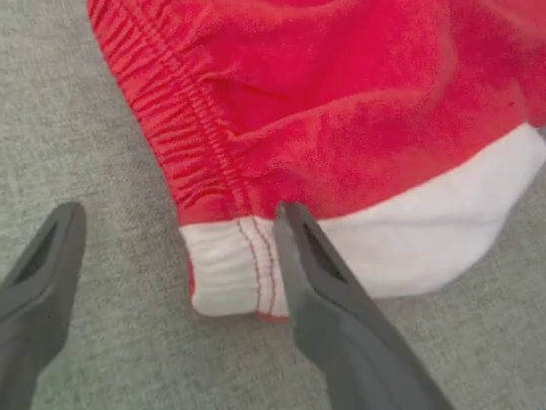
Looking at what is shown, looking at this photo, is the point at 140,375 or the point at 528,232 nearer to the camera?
the point at 140,375

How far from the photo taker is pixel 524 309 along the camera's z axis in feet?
0.527

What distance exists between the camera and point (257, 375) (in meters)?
0.122

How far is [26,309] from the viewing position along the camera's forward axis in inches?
2.87

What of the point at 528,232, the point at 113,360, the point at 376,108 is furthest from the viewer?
the point at 528,232

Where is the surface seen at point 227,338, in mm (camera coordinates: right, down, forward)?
(-12, 33, 122)

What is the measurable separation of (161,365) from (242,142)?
5.6 cm

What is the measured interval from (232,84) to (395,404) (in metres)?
0.084

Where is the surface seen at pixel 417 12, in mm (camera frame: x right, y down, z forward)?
(40, -55, 141)

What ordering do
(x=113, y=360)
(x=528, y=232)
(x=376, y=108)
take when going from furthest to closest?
(x=528, y=232)
(x=376, y=108)
(x=113, y=360)

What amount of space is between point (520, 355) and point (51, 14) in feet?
0.566

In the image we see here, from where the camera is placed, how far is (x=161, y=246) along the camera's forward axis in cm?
12.2

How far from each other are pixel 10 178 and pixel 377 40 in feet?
0.351

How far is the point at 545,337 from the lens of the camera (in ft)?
0.524

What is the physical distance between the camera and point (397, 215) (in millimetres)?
135

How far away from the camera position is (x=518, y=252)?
0.554ft

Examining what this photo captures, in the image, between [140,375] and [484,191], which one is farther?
[484,191]

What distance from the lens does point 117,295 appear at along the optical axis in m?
0.114

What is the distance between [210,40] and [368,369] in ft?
0.278

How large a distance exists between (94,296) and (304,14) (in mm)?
91

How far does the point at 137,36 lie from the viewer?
115 millimetres

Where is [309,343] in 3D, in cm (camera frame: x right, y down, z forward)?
(0.6, 2.4, 8.8)

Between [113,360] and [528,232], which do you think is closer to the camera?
[113,360]
